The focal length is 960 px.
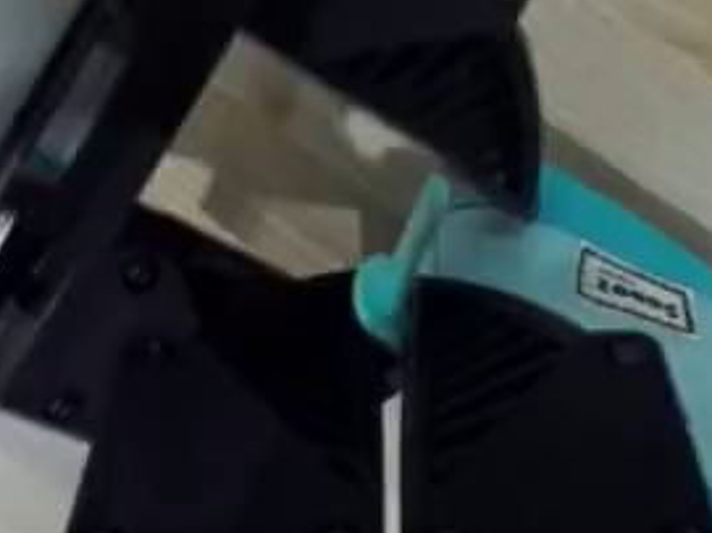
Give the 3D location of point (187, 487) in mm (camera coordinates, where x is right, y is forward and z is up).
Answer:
(-24, 141, -32)

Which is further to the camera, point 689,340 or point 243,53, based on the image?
point 243,53

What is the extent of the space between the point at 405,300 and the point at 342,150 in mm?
132

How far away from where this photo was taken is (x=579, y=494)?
0.451 ft

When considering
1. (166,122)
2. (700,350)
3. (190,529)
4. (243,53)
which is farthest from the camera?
(243,53)

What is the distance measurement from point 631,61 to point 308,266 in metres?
0.12

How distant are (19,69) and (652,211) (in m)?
0.21

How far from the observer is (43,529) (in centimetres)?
36.7

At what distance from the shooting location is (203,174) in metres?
0.31

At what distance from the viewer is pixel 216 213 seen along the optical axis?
0.32 m

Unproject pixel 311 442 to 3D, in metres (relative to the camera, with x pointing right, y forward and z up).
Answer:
(-0.007, 0.150, -0.027)

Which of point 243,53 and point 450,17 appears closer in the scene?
point 450,17

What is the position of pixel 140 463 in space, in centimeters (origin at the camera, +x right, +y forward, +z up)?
(-3.2, 14.5, -2.9)

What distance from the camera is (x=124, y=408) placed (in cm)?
15.5

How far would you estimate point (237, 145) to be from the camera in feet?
1.01

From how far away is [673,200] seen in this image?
0.963ft

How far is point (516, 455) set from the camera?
14.6cm

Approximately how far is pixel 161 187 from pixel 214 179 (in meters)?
0.02

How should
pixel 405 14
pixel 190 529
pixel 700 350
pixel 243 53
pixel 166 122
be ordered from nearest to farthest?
pixel 190 529 < pixel 166 122 < pixel 405 14 < pixel 700 350 < pixel 243 53

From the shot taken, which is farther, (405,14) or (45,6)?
(405,14)

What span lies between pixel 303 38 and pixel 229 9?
0.02 metres

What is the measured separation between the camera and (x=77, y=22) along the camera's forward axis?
0.15 metres
